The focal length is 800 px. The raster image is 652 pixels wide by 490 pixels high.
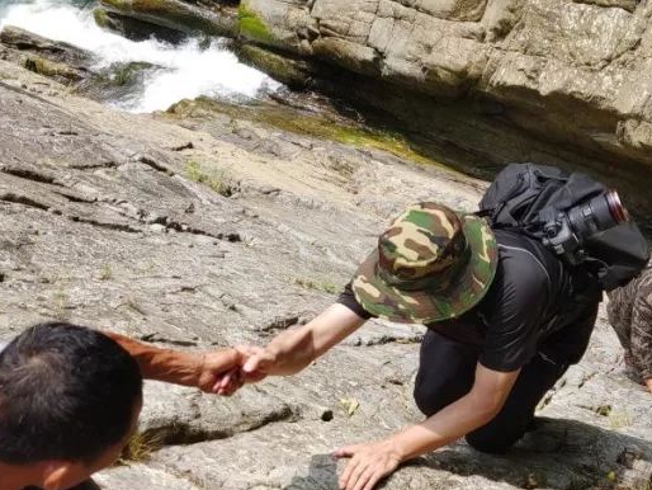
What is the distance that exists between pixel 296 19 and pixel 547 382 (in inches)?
439

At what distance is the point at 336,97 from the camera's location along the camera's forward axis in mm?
14660

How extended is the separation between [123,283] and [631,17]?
7.73m

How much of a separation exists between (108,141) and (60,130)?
49 centimetres

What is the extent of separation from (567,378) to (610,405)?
452 mm

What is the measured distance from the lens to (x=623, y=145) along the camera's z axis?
34.6ft

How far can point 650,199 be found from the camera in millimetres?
11318

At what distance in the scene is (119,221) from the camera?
713 cm

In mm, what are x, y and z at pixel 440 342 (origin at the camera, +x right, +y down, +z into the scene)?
(629, 531, 4331)

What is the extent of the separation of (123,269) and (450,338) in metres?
3.00

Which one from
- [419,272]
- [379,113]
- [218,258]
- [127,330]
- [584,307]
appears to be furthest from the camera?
[379,113]

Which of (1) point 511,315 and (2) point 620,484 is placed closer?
(1) point 511,315

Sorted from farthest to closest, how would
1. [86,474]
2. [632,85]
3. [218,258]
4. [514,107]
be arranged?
[514,107] > [632,85] > [218,258] > [86,474]

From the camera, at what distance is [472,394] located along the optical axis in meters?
3.76

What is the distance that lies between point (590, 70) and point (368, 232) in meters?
3.98

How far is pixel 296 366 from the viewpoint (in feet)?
12.7

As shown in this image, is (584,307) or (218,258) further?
(218,258)

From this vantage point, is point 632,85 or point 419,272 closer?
point 419,272

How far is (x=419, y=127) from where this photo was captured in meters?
13.8

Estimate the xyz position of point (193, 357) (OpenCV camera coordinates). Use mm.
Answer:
(-537, 463, 3326)

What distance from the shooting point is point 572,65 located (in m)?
10.7

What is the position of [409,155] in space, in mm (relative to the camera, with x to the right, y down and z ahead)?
(1383, -1458, 13253)

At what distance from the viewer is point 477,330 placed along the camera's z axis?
386 centimetres
